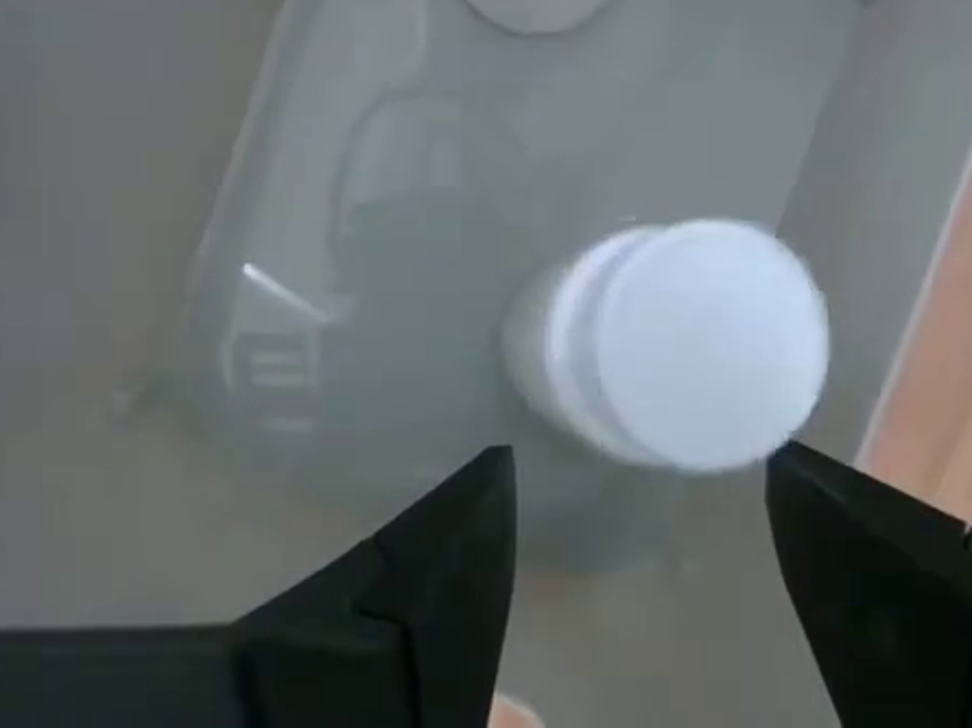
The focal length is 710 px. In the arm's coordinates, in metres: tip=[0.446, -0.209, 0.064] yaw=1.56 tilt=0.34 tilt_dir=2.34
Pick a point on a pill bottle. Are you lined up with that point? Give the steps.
Pill bottle: at (671, 350)
Where the gripper would land: (558, 400)
Error right in the image ~ 0.001 m
Error up in the image ~ 0.019 m
Image right, in the arm's axes = (cos(yaw), sin(yaw)) = (cos(1.56), sin(1.56)) = (0.011, 1.000)
Image up, in the arm's axes = (-sin(yaw), cos(yaw)) = (-1.000, 0.011)
Move = error right * image right + error up * image up = 0.001 * (0.011, 1.000) + 0.019 * (-1.000, 0.011) = (-0.019, 0.001) m
Goal = tip + move = (0.446, -0.209) + (-0.019, 0.001) = (0.427, -0.208) m
Length of the move = sqrt((-0.019)**2 + 0.001**2) = 0.019 m
Lined up (within 0.02 m)? 0.019 < 0.02, so yes
